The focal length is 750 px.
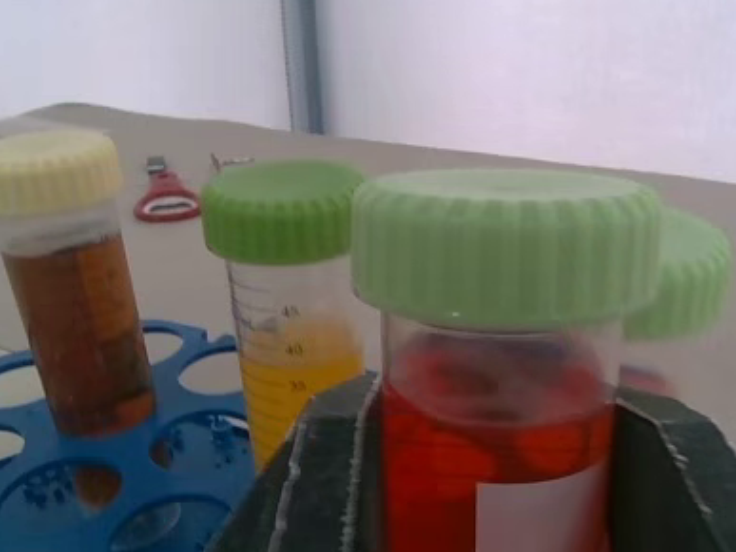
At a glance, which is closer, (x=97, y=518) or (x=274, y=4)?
(x=97, y=518)

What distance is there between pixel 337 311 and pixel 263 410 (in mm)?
32

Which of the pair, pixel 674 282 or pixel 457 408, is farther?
pixel 674 282

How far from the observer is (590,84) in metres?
0.829

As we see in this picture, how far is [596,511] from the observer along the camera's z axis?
82 mm

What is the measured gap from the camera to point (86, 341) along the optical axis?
0.190 meters

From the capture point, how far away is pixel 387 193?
3.04 inches

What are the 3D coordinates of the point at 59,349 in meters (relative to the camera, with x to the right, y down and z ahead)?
(-0.076, 0.018, 0.190)

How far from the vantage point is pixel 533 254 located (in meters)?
0.070

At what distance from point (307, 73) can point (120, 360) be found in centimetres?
82.1

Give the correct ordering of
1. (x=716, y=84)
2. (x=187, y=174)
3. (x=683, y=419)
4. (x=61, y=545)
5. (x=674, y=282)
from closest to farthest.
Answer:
(x=683, y=419) → (x=674, y=282) → (x=61, y=545) → (x=187, y=174) → (x=716, y=84)

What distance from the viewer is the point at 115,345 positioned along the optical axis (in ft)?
0.636

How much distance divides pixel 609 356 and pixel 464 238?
0.022m

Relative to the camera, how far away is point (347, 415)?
82 millimetres

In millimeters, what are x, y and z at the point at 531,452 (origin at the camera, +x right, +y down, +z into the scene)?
(17, 18, 76)

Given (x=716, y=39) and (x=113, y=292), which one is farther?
(x=716, y=39)

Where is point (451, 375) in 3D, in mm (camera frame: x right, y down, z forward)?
(9, 10, 77)

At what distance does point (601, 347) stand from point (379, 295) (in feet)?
0.079

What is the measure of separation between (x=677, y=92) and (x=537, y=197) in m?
0.799

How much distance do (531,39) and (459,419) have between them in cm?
83.4

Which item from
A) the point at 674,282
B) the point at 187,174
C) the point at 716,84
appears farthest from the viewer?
the point at 716,84

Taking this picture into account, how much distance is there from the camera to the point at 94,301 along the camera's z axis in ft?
0.616

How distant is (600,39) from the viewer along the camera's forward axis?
80.6 cm
